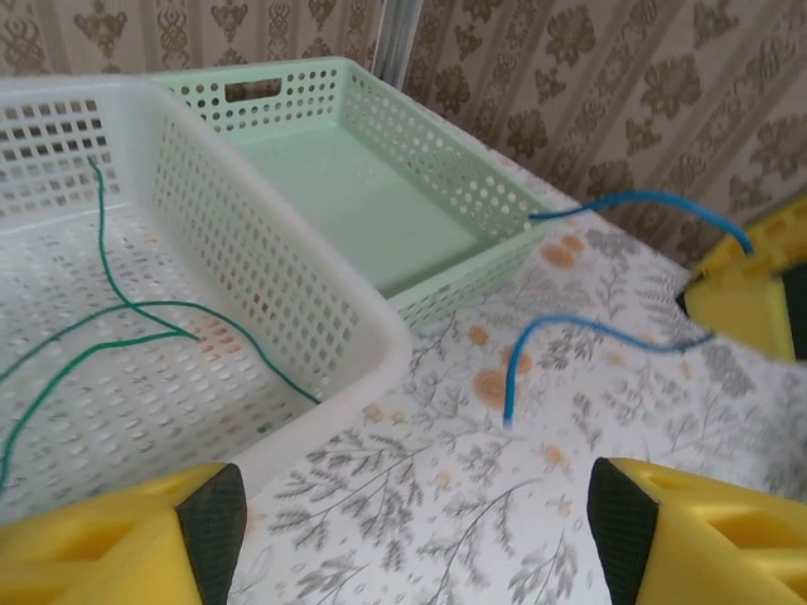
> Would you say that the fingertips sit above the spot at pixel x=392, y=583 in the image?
Yes
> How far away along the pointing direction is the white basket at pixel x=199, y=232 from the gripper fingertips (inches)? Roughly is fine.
~12in
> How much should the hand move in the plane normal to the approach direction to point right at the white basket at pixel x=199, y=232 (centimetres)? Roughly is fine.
Left by 17cm, down by 5cm
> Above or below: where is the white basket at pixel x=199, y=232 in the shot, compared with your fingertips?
Above
